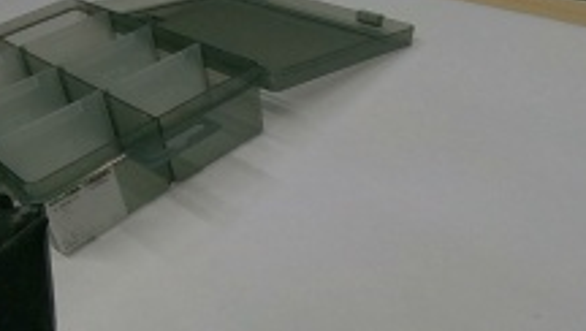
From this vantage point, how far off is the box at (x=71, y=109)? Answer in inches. 11.3 inches
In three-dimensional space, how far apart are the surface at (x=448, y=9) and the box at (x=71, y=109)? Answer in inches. 11.3 inches
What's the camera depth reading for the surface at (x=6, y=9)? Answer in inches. 21.2 inches
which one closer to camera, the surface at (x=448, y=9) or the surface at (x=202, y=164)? the surface at (x=202, y=164)
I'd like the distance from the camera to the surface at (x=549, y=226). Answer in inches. 9.8 inches
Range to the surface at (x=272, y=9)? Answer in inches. 18.3 inches
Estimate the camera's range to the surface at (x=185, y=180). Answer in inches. 11.8 inches
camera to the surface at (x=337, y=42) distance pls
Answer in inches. 16.1 inches
